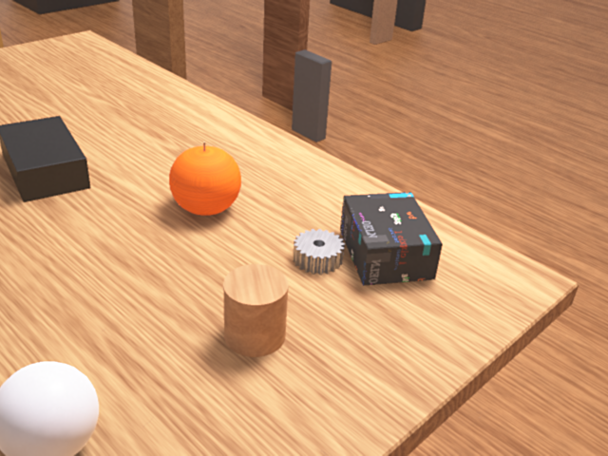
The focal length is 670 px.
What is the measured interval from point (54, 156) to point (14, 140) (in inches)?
2.42

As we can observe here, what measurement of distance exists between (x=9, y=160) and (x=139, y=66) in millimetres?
364

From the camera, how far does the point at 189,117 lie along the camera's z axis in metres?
0.911

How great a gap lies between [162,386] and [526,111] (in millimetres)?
2512

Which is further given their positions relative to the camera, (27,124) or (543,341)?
(543,341)

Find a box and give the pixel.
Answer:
(43, 158)

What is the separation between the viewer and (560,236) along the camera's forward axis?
6.512 ft

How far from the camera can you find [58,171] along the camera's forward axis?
2.355 feet

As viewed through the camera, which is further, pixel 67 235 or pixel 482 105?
pixel 482 105

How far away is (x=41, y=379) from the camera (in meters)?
0.431

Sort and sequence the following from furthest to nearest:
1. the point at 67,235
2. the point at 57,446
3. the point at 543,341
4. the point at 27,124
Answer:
the point at 543,341, the point at 27,124, the point at 67,235, the point at 57,446

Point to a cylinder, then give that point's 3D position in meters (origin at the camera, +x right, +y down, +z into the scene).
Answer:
(255, 310), at (-0.038, 0.063, 0.520)

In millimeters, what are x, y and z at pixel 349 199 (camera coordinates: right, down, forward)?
(45, -29, 676)

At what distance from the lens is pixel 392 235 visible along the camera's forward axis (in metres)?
0.627

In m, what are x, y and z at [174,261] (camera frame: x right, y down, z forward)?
(-0.124, 0.032, 0.647)

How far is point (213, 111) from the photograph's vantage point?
0.931m

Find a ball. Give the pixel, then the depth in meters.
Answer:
(44, 411), 0.420 meters

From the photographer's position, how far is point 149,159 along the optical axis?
810mm

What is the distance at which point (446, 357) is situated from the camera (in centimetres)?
55.9

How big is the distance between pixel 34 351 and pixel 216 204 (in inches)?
8.92
